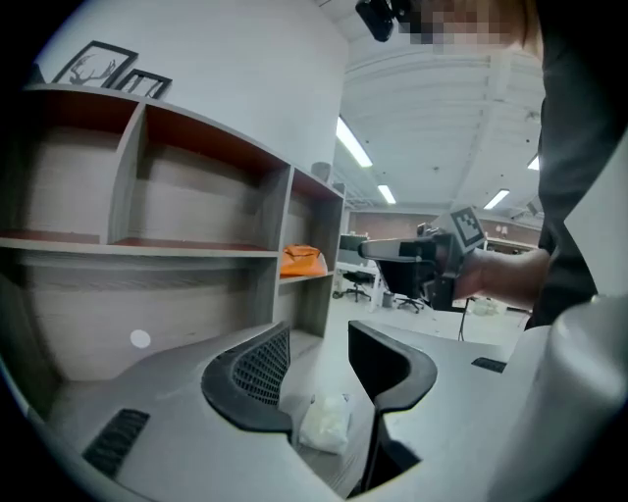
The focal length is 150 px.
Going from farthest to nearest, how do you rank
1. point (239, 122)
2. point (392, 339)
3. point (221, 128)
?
1. point (239, 122)
2. point (221, 128)
3. point (392, 339)

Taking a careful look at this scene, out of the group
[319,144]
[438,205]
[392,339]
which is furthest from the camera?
[438,205]

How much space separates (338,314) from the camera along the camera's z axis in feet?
7.28

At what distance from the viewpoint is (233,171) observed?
0.32m

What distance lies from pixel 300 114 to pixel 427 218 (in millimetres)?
5011

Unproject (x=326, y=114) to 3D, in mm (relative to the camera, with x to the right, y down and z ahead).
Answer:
(40, -654, 556)

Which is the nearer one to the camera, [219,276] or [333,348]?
[219,276]

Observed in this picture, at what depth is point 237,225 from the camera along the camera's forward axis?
36.2 centimetres

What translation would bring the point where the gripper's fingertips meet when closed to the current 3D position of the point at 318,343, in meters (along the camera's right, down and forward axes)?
(-0.006, 0.297, 0.398)

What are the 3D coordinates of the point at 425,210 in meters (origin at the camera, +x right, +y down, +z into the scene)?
(3.373, -1.291, 3.975)

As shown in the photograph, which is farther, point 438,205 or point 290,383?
point 438,205

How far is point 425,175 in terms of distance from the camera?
261.3cm

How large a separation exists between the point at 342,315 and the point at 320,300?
1872mm

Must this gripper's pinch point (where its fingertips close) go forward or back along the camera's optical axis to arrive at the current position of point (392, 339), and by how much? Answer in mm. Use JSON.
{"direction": "back", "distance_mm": 47}

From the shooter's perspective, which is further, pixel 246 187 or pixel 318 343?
pixel 318 343

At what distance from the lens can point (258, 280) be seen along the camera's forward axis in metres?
0.37

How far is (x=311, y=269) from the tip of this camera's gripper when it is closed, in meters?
0.30

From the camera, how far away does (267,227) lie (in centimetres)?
35.1

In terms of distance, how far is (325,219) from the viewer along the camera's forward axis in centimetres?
55.8

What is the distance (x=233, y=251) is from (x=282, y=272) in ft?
0.50

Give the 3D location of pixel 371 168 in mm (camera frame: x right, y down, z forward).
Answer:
(1184, -1844, 2924)

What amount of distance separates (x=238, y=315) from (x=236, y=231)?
0.810ft

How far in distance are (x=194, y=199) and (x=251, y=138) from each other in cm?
18.5

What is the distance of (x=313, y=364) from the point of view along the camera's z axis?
1.307 feet

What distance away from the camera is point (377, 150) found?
2.29m

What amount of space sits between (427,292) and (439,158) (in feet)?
10.46

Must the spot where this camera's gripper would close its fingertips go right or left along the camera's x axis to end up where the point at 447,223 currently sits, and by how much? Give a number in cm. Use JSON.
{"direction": "right", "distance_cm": 17.6}
